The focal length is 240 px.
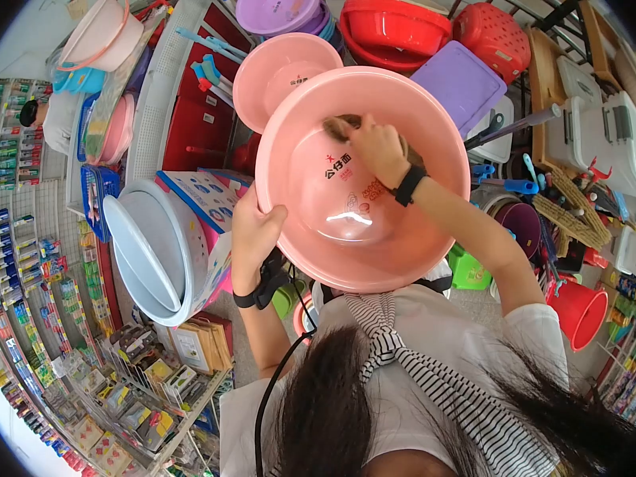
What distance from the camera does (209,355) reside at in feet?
4.508

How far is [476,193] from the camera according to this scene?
83.8cm

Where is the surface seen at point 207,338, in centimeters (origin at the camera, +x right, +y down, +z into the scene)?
(-70.7, 64.3, 135.8)

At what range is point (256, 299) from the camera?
0.308 metres

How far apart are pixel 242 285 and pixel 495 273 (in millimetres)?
333

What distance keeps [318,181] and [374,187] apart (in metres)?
0.112

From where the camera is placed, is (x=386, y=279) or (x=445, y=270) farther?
(x=445, y=270)

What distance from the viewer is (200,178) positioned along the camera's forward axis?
0.787m

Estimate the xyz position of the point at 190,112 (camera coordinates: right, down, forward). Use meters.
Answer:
(-0.570, -0.565, 0.876)

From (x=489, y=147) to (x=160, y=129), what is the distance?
1331 millimetres

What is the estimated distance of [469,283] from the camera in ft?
3.758

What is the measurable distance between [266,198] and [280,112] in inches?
4.61

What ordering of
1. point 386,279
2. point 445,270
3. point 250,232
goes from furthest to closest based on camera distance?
1. point 445,270
2. point 386,279
3. point 250,232

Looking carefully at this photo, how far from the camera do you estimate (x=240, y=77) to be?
1.994 ft

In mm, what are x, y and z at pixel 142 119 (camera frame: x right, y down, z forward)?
(-636, -432, 634)

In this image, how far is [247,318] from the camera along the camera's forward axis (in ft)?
1.058

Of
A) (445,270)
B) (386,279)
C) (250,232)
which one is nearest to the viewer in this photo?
(250,232)

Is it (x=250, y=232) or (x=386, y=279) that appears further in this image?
(x=386, y=279)

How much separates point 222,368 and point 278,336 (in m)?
1.434

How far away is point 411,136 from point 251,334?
422mm

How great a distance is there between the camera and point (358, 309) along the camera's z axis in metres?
0.312

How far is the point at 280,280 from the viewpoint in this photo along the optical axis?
0.328m
